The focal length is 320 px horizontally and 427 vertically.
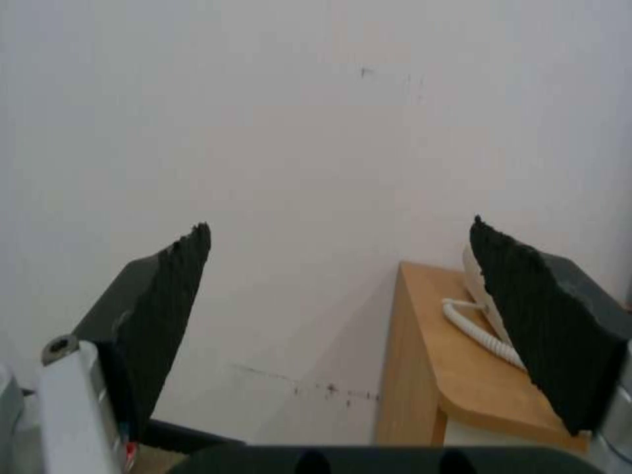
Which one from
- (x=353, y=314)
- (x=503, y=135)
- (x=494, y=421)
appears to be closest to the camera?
(x=494, y=421)

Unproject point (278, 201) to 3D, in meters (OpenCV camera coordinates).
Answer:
(-0.080, -0.055, 0.667)

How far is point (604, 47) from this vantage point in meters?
0.549

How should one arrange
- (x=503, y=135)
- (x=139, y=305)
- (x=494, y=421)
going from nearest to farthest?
1. (x=139, y=305)
2. (x=494, y=421)
3. (x=503, y=135)

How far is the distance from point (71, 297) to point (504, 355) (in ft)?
2.968

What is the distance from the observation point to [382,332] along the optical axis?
0.703m

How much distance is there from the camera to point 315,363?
737 millimetres

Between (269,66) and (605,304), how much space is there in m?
0.616

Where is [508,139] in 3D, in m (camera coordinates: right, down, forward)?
(0.356, -0.136, 0.595)

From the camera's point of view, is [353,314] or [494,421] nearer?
[494,421]

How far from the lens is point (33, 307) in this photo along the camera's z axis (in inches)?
31.01

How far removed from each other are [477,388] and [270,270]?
1.484ft

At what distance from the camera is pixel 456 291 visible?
563 mm

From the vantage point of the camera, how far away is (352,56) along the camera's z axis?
1.955 feet

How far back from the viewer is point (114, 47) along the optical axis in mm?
641

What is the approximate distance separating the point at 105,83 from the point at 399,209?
630mm

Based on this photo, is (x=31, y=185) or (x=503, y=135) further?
(x=31, y=185)

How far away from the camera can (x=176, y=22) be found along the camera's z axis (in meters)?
0.618

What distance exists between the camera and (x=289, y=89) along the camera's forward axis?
2.035 feet

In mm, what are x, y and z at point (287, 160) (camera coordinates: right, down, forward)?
(-59, -115, 648)

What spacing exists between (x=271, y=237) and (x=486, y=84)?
1.526 feet

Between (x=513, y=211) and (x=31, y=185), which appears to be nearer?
(x=513, y=211)

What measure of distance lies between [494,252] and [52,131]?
0.875 m
